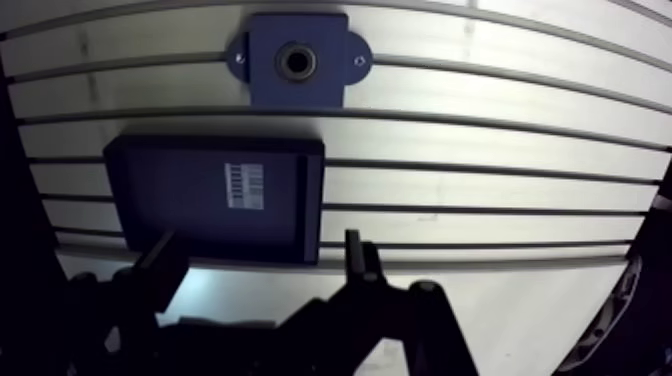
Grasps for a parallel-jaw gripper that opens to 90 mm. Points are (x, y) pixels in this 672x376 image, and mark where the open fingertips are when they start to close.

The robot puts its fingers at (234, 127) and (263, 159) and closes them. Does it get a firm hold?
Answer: No

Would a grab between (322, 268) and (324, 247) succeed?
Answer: No

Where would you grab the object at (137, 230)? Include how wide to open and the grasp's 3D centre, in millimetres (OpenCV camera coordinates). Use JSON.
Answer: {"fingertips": [[247, 163], [251, 123]], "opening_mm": 39, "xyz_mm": [-73, -48, 332]}

